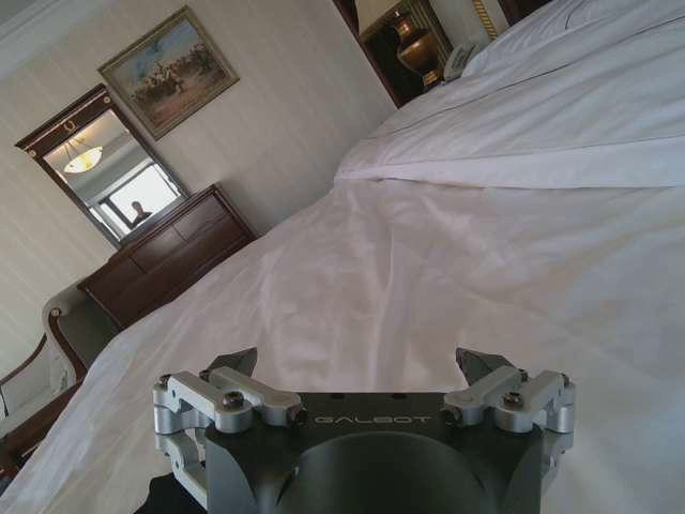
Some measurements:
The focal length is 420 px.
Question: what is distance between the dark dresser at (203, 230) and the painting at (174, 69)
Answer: I get 126.1 centimetres.

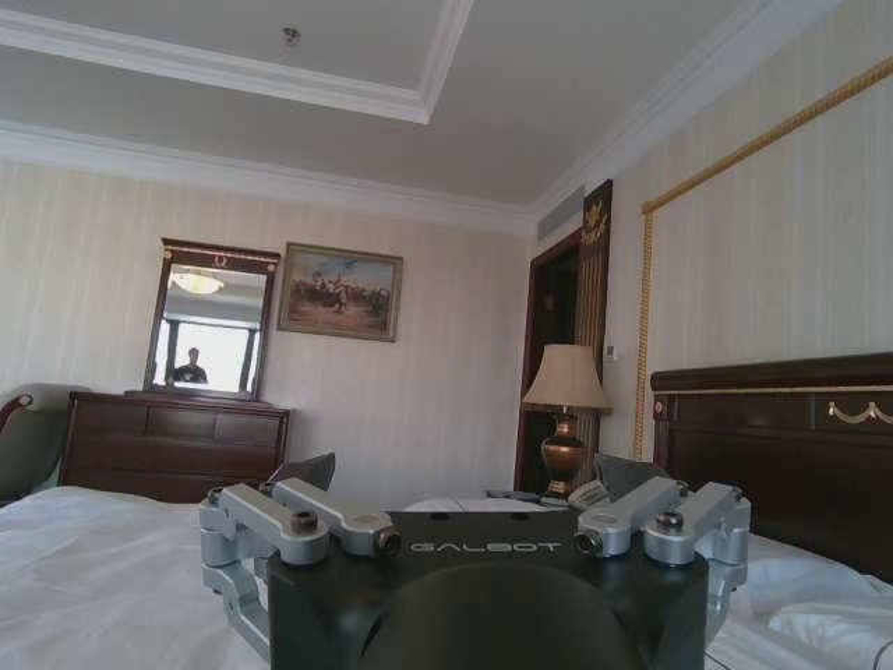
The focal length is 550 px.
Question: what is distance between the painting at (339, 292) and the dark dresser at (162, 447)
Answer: I get 146.1 centimetres.

